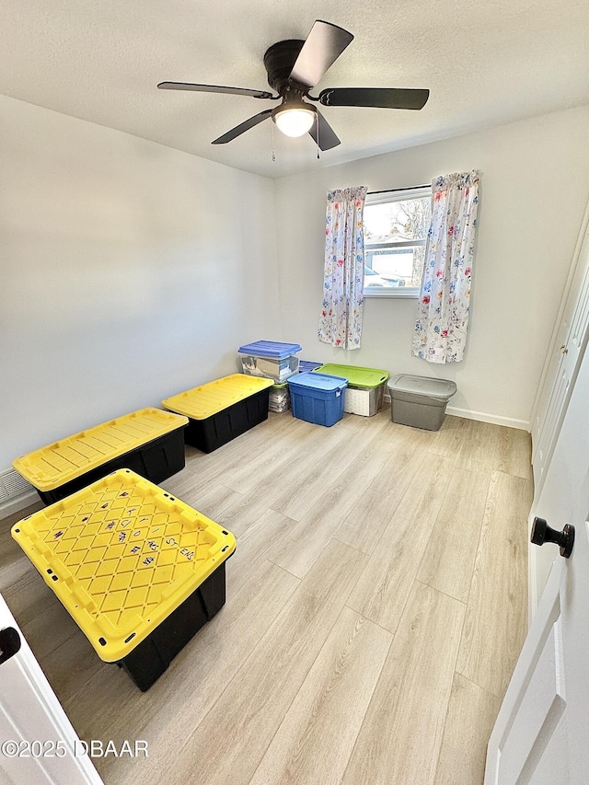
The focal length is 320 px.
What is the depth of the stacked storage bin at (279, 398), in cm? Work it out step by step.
Edges: (279, 383), (279, 413)
Actual size ~ 30.8 cm
Size in the image = 413 - 383 = 30 px
Depth = focal length * actual size / size in the image = 320 * 30.8 / 30 = 328.5 cm
